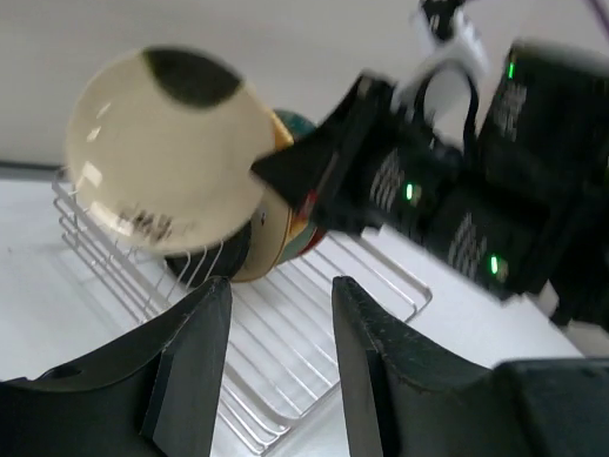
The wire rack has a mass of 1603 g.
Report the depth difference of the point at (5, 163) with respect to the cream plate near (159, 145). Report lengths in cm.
34.3cm farther.
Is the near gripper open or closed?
The gripper at the bottom edge is open.
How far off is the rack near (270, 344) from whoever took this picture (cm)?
About 58.3cm.
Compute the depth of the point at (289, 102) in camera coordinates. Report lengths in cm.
Close to 83.0cm.
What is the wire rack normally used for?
Holding or drying dishes.
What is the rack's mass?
The rack's mass is 1603 g.
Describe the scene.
A metal wire rack holding several plates stands on a white surface. A black robot arm with small green lights reaches in from the right, next to a cream plate with a dark patch. Two black gripper fingers are visible at the bottom edge.
